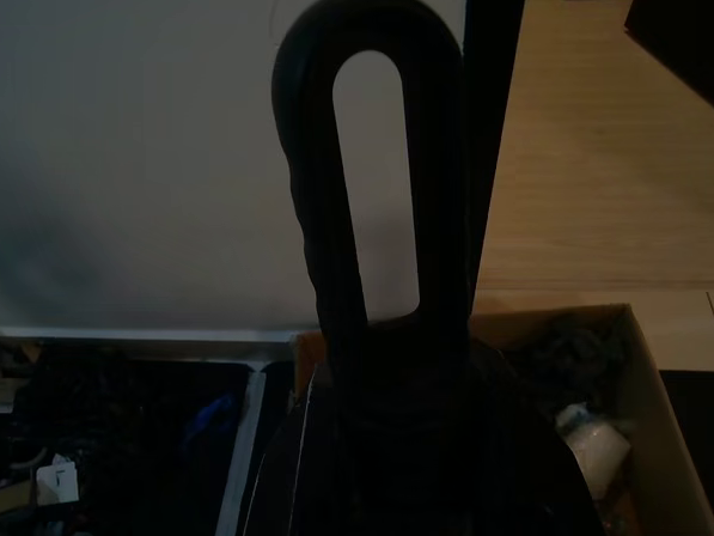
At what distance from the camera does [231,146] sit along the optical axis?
0.409m

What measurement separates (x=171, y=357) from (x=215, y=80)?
1.887 ft

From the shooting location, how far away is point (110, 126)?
1.313ft

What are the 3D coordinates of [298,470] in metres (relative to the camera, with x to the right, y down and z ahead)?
(-0.008, 0.027, 0.066)

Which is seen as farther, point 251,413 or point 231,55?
point 251,413

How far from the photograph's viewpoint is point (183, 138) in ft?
1.331

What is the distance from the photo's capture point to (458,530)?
0.075 meters

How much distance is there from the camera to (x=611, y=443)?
59.0 centimetres

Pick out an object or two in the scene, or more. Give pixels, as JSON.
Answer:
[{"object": "black looped handle", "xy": [370, 225]}]

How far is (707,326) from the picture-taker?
0.783m

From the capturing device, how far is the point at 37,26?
326 mm

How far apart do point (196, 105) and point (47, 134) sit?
5.73 inches

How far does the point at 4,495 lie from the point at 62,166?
0.549 m

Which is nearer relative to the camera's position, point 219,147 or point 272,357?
point 219,147

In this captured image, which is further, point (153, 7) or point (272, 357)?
point (272, 357)

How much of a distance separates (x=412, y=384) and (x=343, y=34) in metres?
0.050

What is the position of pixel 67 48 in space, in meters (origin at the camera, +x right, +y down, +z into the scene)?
(-0.202, -0.153, 0.339)

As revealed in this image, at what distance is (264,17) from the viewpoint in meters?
0.309
